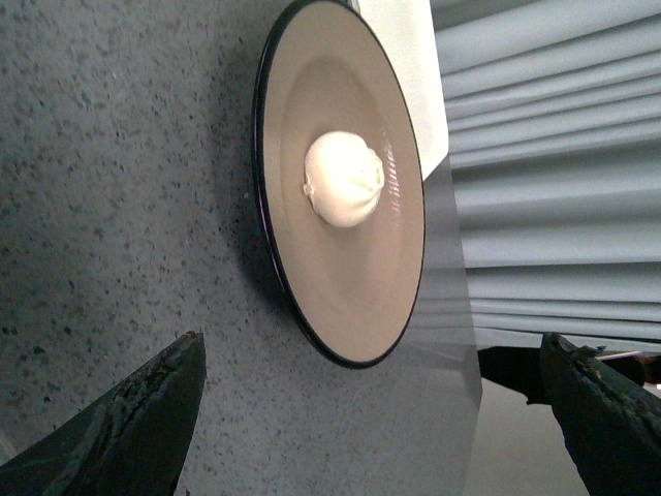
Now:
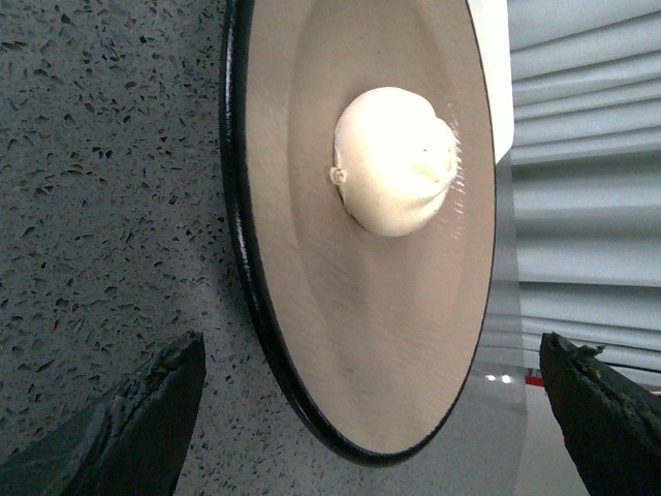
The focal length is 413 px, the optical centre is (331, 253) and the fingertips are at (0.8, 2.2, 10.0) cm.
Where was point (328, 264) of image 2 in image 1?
[305, 245]
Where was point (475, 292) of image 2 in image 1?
[411, 267]
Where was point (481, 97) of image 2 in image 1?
[407, 126]
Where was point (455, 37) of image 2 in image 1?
[384, 88]
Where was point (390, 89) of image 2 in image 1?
[337, 132]
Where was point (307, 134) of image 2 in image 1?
[288, 165]
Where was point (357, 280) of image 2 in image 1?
[325, 257]
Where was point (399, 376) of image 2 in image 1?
[356, 321]
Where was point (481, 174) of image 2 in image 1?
[411, 181]
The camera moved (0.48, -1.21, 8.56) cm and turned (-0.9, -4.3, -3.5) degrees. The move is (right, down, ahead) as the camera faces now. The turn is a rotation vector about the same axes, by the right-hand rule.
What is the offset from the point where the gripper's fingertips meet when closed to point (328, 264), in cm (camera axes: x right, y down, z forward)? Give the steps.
Same point in image 1: (305, 245)
Lens distortion: small
With the camera's turn undone = (305, 245) rotated by (0.9, 4.3, 3.5) degrees = (337, 238)
Shift in y = 238 - 264 = -26 px
Pixels from centre = 238 - 253 = -15 px
Depth = (focal length * move down - pixels from centre * move ahead) / shift = (413 * (-1.21) - (-15) * 8.56) / (-26) = (-499.73 - (-128.4)) / (-26) = -371.33 / (-26) = 14.3 cm
Right of the camera = (x - centre x) * depth / focal length = (328 - 331) * 14.3 / 413 = -0.1 cm
Down from the camera = (y - centre y) * depth / focal length = (264 - 253) * 14.3 / 413 = 0.4 cm
From the fingertips = (right, down, depth) - fingertips = (-0.1, 0.4, 14.3) - (0.8, 2.2, 10.0) = (-0.9, -1.8, 4.3) cm
Would the fingertips close on that exact spot? no
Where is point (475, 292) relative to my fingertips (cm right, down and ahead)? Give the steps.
Same point in image 1: (411, 267)
Lens distortion: small
With the camera's turn undone = (411, 267) rotated by (0.9, 4.3, 3.5) degrees = (443, 267)
Shift in x = 443 - 475 = -32 px
Pixels from centre = 443 - 331 = 112 px
Depth = (focal length * move right - pixels from centre * move ahead) / shift = (413 * 0.48 - 112 * 8.56) / (-32) = (198.24 - 958.72) / (-32) = -760.48 / (-32) = 23.8 cm
Right of the camera = (x - centre x) * depth / focal length = (475 - 331) * 23.8 / 413 = 8.3 cm
Down from the camera = (y - centre y) * depth / focal length = (292 - 253) * 23.8 / 413 = 2.2 cm
From the fingertips = (right, down, depth) - fingertips = (8.3, 2.2, 23.8) - (0.8, 2.2, 10.0) = (7.5, 0.0, 13.8) cm
Would the fingertips close on that exact spot? no
